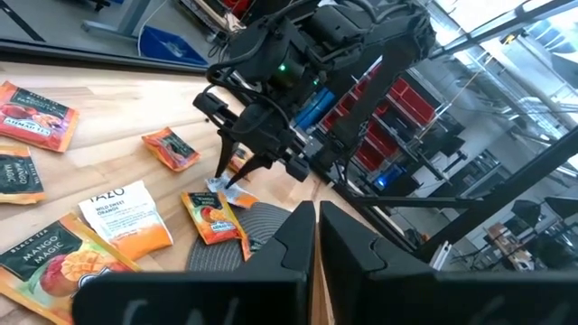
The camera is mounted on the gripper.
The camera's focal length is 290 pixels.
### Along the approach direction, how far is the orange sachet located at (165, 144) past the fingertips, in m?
Approx. 0.288 meters.

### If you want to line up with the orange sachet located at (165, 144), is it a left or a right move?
Left.

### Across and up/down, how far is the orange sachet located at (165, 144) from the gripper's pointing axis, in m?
Left by 0.184 meters; down by 0.055 meters.

